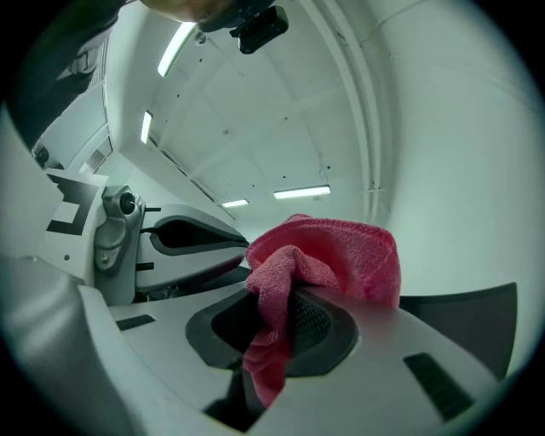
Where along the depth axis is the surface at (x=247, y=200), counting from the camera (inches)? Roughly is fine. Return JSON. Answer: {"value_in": 151}
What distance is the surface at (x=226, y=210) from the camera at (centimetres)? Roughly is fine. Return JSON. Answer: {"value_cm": 484}
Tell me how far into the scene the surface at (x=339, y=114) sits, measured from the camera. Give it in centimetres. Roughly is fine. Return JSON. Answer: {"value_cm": 139}
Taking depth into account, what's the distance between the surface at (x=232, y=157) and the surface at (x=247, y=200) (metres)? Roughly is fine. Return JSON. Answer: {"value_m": 1.43}
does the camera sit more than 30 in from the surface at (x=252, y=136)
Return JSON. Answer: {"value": true}
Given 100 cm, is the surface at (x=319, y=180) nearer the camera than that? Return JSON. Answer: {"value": false}
